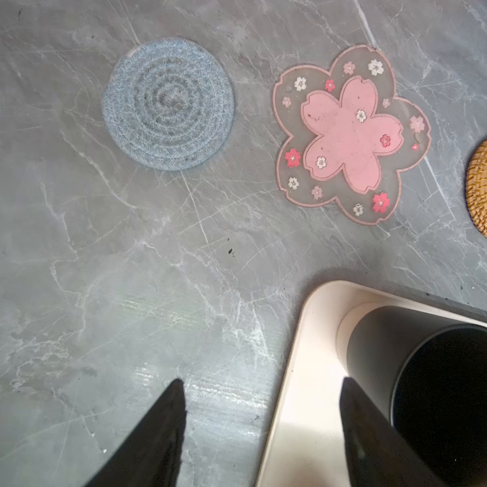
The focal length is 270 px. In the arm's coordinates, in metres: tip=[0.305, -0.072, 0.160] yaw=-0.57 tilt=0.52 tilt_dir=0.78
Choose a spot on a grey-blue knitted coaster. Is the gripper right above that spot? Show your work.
Grey-blue knitted coaster: at (169, 104)
Spot straight below the gripper: (240, 307)
Error right in the image ≈ -0.059 m
Error up in the image ≈ 0.165 m
Image right, in the arm's axes = (cos(yaw), sin(yaw)) = (cos(-0.57), sin(-0.57)) = (0.842, -0.540)
Image up, in the arm's axes = (-sin(yaw), cos(yaw)) = (0.540, 0.842)
Move = error right × image right + error up × image up = -0.059 × (0.842, -0.540) + 0.165 × (0.540, 0.842) = (0.039, 0.171) m
Goal = tip + move = (0.305, -0.072) + (0.039, 0.171) = (0.344, 0.099) m
Distance to move = √(0.039² + 0.171²) = 0.175 m
Lined up (within 0.02 m)? 0.175 ≥ 0.02, so no
